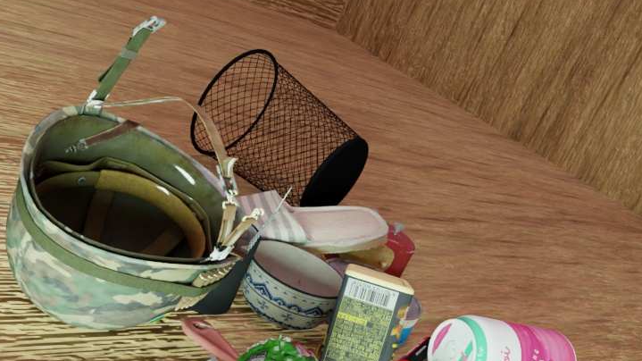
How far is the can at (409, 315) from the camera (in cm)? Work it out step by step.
Edge pixels: (332, 257), (405, 344)
Real size ≈ 13.5 cm
Size in the image = √((405 − 332)² + (344 − 257)²) = 114 px
Focal length ≈ 820 px
Distance = focal length × real size / size in the image = 820 × 13.5 / 114 = 97.1 cm
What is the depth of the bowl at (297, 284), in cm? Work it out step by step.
Edge pixels: (247, 270), (335, 306)
Real size ≈ 10.4 cm
Size in the image = √((335 − 247)² + (306 − 270)²) = 95 px
Distance = focal length × real size / size in the image = 820 × 10.4 / 95 = 89.8 cm
